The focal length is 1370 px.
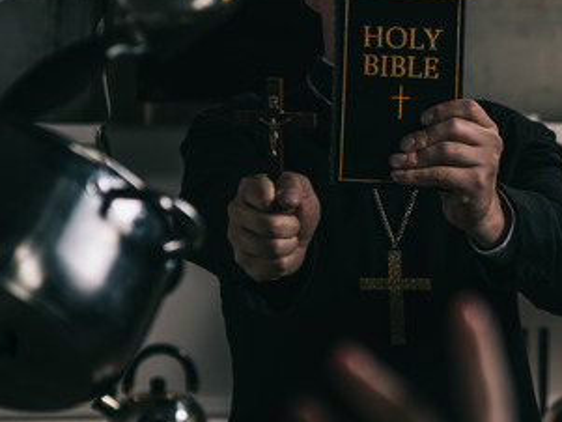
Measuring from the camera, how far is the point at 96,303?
2.32ft

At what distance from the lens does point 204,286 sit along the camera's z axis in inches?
128

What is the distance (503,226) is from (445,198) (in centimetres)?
7

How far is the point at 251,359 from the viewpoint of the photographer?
1659mm

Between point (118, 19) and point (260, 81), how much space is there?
2.22 metres

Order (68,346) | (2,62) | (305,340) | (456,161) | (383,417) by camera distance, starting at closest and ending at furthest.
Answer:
(383,417), (68,346), (456,161), (305,340), (2,62)

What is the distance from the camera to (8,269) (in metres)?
0.68

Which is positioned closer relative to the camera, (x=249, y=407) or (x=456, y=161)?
(x=456, y=161)

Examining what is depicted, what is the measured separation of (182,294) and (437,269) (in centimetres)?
161

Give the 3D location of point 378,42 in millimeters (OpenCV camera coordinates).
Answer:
(97, -170, 1370)

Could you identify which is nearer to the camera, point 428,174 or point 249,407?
point 428,174

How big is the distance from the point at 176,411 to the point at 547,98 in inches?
47.6

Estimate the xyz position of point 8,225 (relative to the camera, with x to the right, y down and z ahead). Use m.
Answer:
(-0.13, 0.01, 0.68)

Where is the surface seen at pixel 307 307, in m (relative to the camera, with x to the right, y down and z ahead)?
(0.03, 0.12, 1.68)

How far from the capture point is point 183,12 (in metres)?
0.67

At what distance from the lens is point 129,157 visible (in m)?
3.25

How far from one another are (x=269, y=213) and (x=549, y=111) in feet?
7.05

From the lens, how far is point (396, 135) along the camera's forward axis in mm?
1355

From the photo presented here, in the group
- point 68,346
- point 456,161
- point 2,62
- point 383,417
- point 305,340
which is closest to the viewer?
point 383,417

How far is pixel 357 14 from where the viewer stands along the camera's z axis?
4.43 ft

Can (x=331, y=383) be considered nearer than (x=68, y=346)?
No

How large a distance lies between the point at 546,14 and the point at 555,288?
1.86 metres

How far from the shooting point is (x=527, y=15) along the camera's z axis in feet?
10.8
